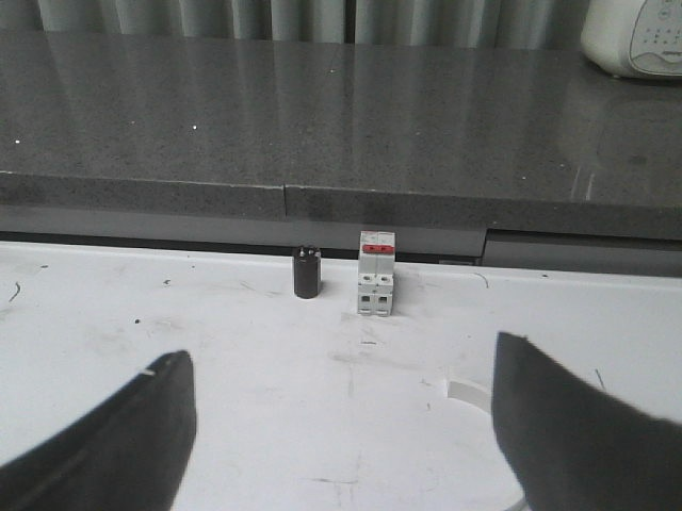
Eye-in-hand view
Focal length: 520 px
- pixel (119, 434) distance from viewpoint: 81 mm
- pixel (55, 305) depth estimate: 545 mm
- which farther pixel (399, 363) or pixel (566, 489): pixel (399, 363)
- depth reading for pixel (76, 401): 444 mm
- farther from viewpoint pixel (148, 77) vs pixel (180, 238): pixel (148, 77)
